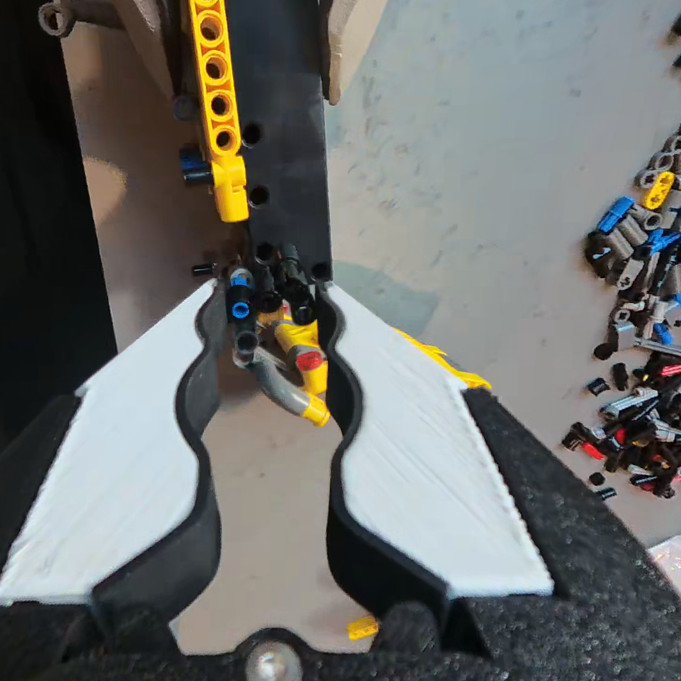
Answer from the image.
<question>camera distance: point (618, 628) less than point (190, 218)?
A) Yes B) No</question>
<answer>A</answer>
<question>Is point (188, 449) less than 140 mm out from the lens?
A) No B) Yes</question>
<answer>B</answer>
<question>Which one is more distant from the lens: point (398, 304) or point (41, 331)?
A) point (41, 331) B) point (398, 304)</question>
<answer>A</answer>
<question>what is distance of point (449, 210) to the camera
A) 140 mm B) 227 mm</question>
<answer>B</answer>
